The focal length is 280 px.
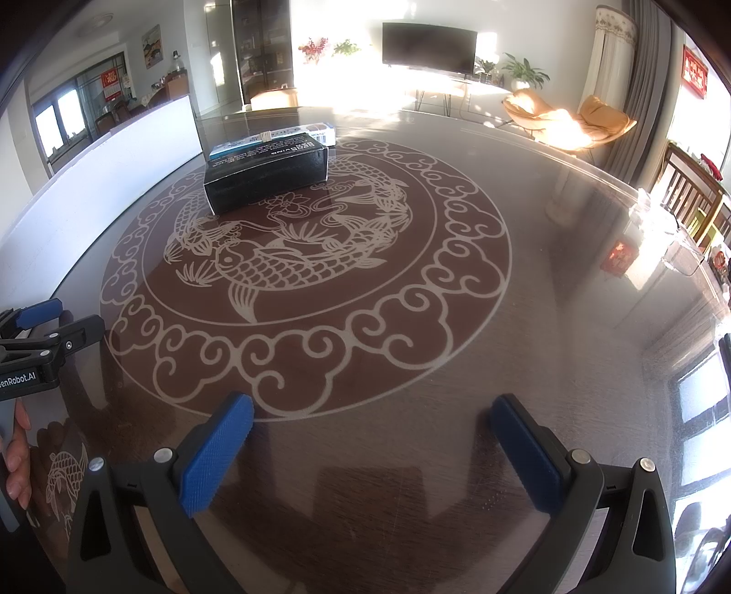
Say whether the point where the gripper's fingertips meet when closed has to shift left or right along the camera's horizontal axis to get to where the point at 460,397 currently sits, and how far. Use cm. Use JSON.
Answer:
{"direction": "right", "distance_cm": 3.9}

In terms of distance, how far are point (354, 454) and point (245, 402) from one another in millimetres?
49

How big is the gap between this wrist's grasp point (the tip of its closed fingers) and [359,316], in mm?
38

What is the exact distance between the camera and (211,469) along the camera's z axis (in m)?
0.068

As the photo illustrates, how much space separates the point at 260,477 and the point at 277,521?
20 millimetres

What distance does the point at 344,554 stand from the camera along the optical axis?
0.255 feet

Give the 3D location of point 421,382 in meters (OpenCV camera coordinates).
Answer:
(0.023, 0.031, 0.122)

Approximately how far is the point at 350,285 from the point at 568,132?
1820mm

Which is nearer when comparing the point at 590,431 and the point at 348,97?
the point at 590,431

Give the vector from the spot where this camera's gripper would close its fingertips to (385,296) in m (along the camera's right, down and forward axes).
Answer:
(0.007, -0.045, 0.022)

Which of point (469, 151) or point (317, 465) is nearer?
point (317, 465)

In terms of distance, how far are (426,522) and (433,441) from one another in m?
0.035

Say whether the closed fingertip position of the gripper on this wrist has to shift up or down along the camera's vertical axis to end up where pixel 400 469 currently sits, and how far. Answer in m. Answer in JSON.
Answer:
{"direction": "down", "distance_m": 0.026}

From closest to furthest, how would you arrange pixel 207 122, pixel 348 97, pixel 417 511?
pixel 417 511
pixel 207 122
pixel 348 97

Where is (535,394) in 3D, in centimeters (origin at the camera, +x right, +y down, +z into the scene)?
(8.0, 3.9, 11.6)

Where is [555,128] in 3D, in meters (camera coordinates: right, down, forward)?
(1.082, -1.081, 1.110)

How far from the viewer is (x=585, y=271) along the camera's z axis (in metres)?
0.169

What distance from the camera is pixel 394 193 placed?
8.52 inches

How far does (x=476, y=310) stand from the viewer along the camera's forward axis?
0.479 feet

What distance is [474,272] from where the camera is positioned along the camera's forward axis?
163 millimetres

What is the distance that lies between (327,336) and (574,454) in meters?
0.117

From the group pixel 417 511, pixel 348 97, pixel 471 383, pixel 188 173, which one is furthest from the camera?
pixel 348 97

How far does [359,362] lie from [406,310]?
0.124 feet

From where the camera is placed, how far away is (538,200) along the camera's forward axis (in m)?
0.227

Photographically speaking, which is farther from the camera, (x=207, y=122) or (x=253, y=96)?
(x=253, y=96)

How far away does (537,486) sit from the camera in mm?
63

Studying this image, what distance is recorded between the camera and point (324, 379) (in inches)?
4.84
